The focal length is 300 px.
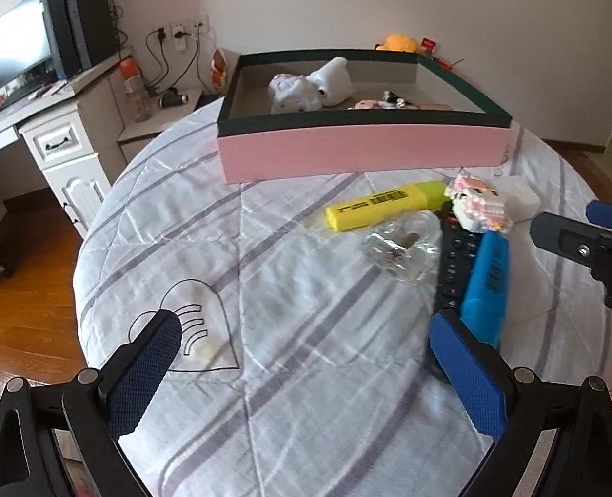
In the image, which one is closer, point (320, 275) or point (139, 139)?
point (320, 275)

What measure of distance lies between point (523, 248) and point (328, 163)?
0.17 m

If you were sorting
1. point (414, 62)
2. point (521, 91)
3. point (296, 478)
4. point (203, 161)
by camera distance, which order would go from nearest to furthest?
point (296, 478)
point (203, 161)
point (414, 62)
point (521, 91)

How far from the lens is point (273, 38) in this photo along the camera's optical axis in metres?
1.04

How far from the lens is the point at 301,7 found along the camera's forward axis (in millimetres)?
948

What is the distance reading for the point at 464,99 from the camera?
29.2cm

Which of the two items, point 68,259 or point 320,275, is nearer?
point 320,275

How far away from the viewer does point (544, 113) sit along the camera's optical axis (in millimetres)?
1449

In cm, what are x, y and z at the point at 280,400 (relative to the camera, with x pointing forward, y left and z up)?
(13.2, 1.2, -7.4)

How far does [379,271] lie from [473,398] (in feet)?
0.38

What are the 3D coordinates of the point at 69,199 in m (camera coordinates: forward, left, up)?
(0.870, 0.898, 0.166)

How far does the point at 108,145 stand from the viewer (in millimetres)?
848

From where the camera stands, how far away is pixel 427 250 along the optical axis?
19.0 cm

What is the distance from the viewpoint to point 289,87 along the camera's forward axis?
27.4 centimetres

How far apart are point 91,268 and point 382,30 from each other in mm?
1416

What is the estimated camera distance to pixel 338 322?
0.16 metres

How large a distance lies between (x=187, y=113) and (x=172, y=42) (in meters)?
0.39
